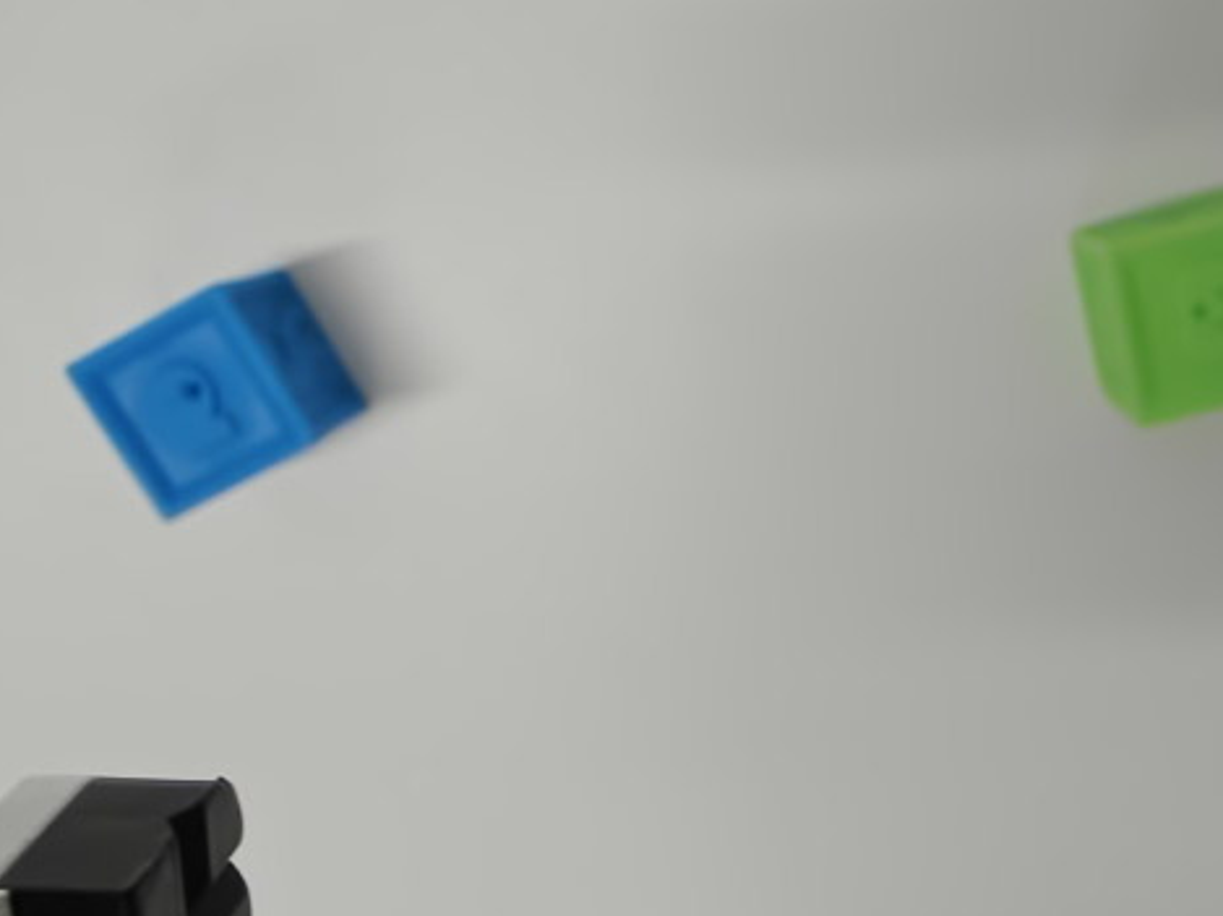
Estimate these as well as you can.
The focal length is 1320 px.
If the green cube at pixel (x=1195, y=285) had been mistakenly moved to exactly where the smaller-looking blue cube at pixel (x=228, y=384) is, which way would it need to go back in the image, left or right?
[A] left [B] right

B

After rotating the image 360 degrees, does the green cube at pixel (x=1195, y=285) appear to the left of the smaller-looking blue cube at pixel (x=228, y=384)?
[A] no [B] yes

A

